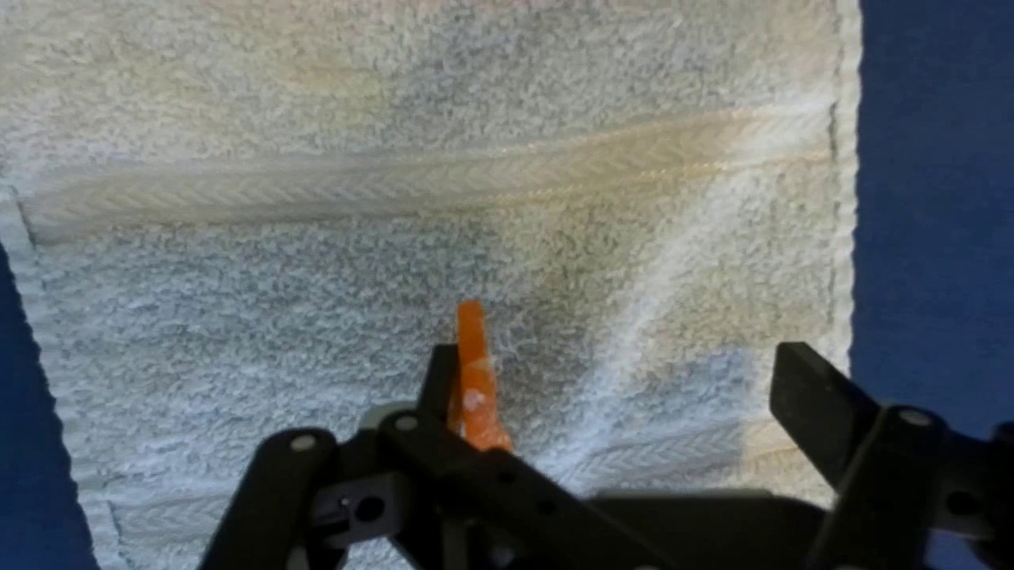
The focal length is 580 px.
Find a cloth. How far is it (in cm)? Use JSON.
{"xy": [575, 163], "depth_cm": 15.8}
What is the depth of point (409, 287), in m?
0.162
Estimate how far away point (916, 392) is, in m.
0.187
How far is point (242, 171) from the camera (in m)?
0.153
